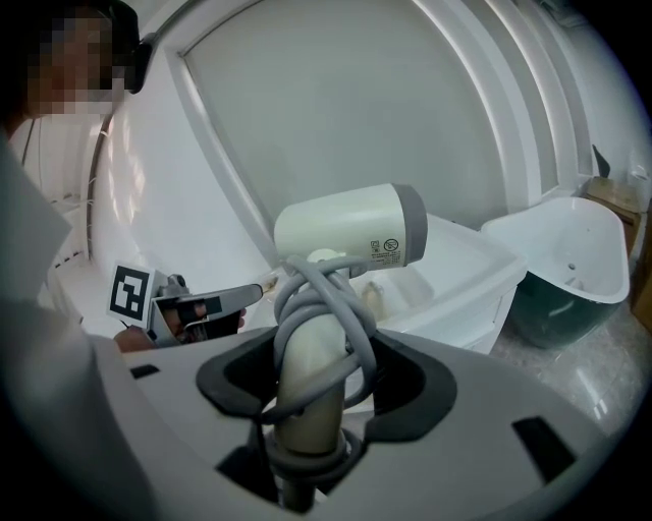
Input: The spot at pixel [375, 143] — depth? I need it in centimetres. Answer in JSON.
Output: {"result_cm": 61.2}
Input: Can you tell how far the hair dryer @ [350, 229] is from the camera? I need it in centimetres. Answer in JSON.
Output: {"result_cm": 11.4}
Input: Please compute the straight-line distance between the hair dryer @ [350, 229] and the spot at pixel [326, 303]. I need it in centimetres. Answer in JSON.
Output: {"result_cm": 5.9}
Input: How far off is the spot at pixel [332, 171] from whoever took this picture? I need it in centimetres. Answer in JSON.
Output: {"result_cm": 68.9}
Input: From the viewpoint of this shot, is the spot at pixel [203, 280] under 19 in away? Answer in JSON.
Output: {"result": false}
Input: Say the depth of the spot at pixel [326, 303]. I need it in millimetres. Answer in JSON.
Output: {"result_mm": 83}
